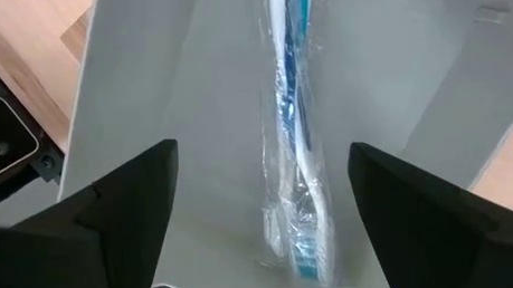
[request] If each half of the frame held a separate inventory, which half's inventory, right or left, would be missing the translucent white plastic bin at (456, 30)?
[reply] left
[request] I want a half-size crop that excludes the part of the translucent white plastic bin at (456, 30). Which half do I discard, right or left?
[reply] right
